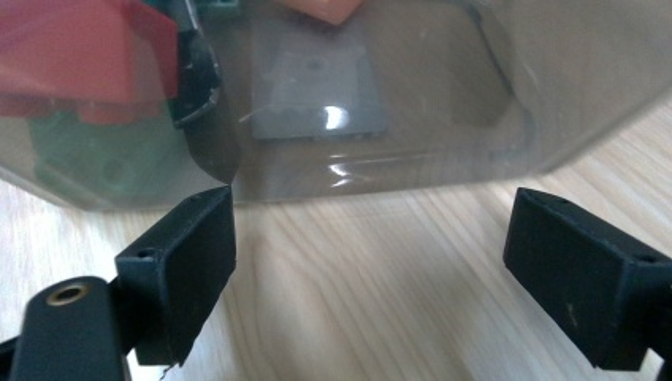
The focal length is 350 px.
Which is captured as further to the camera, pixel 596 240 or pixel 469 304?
pixel 469 304

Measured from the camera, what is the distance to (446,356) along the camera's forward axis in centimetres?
9.5

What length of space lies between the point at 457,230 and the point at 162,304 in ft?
0.295

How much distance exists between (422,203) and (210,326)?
77 millimetres

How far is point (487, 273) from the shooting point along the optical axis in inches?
4.27

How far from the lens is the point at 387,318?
99mm

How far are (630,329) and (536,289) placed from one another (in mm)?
19

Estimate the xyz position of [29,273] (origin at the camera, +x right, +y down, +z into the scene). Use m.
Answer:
(-0.092, 0.025, 0.103)

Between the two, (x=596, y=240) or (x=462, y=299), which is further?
(x=462, y=299)

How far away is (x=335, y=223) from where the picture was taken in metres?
0.114

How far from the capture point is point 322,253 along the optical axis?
0.108 metres

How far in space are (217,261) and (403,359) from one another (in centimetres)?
5.7

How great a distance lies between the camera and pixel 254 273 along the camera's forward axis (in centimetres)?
10.5

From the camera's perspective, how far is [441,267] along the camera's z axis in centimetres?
10.8

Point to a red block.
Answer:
[86,54]

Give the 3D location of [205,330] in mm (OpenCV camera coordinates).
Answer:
(-37, 40, 97)

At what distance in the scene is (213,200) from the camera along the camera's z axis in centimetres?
7.9
